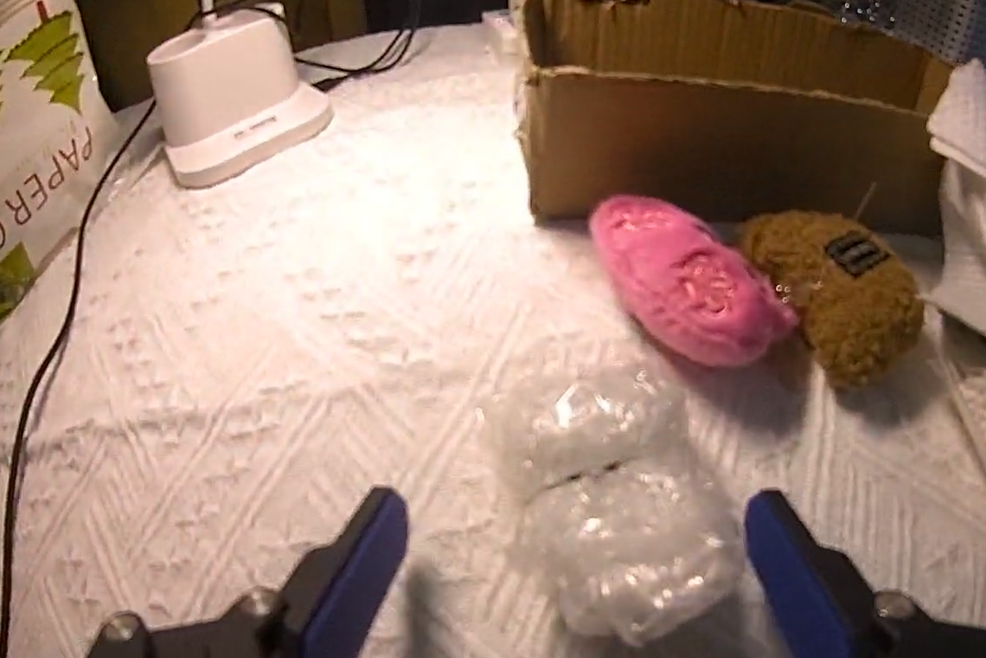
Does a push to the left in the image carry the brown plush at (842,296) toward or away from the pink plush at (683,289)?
toward
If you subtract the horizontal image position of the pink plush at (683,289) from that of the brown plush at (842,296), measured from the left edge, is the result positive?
yes
